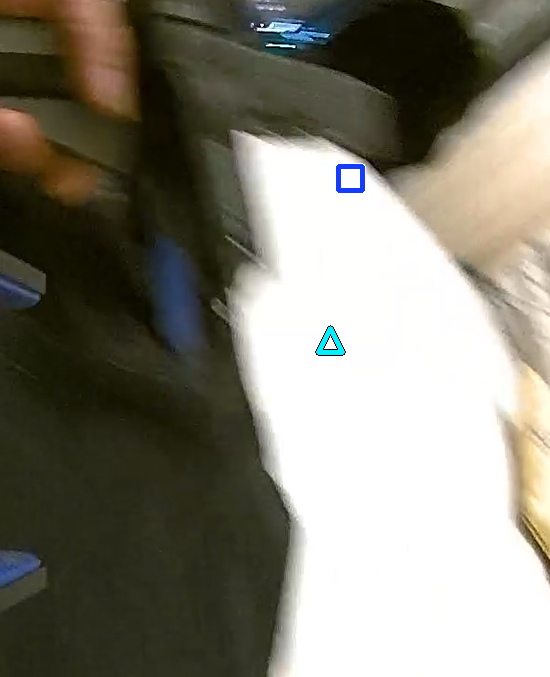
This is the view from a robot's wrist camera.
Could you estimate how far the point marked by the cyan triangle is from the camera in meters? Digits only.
0.576
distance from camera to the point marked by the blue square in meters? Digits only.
1.161
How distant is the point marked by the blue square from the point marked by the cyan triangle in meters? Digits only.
0.685
